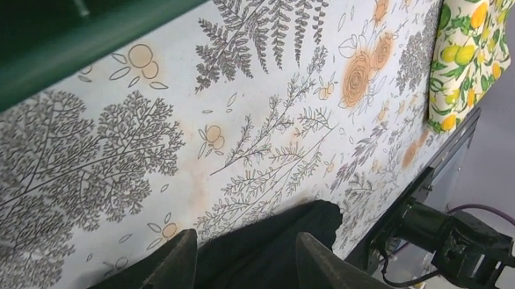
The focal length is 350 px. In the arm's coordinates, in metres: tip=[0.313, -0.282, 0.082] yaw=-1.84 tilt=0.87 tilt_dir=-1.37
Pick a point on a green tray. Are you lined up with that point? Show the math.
Green tray: at (41, 31)
Going straight down, the gripper lands at: (164, 190)
Error right in the picture ≈ -0.066 m
Error up in the picture ≈ 0.085 m
Picture right, in the arm's axes = (cos(yaw), sin(yaw)) = (cos(-1.84), sin(-1.84)) = (-0.266, -0.964)
Picture up, in the arm's axes = (-sin(yaw), cos(yaw)) = (0.964, -0.266)
Move = error right × picture right + error up × picture up = -0.066 × (-0.266, -0.964) + 0.085 × (0.964, -0.266) = (0.099, 0.041) m
Target = tip + move = (0.313, -0.282) + (0.099, 0.041) = (0.412, -0.241) m
Distance to move = √(0.099² + 0.041²) = 0.107 m
Lined up (within 0.02 m)? 0.107 ≥ 0.02, so no
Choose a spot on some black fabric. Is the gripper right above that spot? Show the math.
Black fabric: at (247, 280)
Going straight down, the gripper lands at: (164, 190)
Error right in the picture ≈ 0.046 m
Error up in the picture ≈ -0.086 m
Picture right, in the arm's axes = (cos(yaw), sin(yaw)) = (cos(-1.84), sin(-1.84)) = (-0.266, -0.964)
Picture up, in the arm's axes = (-sin(yaw), cos(yaw)) = (0.964, -0.266)
Move = error right × picture right + error up × picture up = 0.046 × (-0.266, -0.964) + (-0.086) × (0.964, -0.266) = (-0.095, -0.021) m
Target = tip + move = (0.313, -0.282) + (-0.095, -0.021) = (0.218, -0.303) m
Distance to move = √((-0.095)² + (-0.021)²) = 0.097 m
Lined up (within 0.02 m)? 0.097 ≥ 0.02, so no
